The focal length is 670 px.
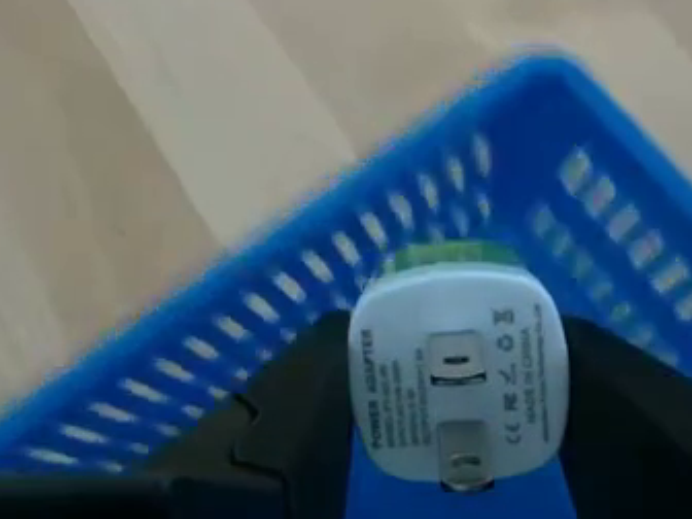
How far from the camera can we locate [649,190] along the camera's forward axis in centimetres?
12.1

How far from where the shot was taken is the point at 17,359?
181mm

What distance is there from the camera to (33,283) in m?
0.18

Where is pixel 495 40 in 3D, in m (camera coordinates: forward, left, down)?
(0.185, -0.043, -0.063)

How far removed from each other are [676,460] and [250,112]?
15.3cm

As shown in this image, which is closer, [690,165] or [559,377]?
[559,377]

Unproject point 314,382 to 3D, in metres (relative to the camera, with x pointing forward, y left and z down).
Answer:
(0.079, 0.004, 0.014)

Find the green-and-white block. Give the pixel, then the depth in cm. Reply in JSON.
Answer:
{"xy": [456, 379], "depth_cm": 8.6}

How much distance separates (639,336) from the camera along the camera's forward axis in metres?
0.15

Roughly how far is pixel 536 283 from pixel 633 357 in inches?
0.62

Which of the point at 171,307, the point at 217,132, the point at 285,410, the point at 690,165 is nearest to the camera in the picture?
the point at 285,410

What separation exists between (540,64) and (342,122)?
74 mm

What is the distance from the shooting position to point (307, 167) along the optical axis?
183mm

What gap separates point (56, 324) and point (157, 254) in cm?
3.2

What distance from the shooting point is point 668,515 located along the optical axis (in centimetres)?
6.6

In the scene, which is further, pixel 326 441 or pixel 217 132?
pixel 217 132

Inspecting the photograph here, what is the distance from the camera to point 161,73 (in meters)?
0.20

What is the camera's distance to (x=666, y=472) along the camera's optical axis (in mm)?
66
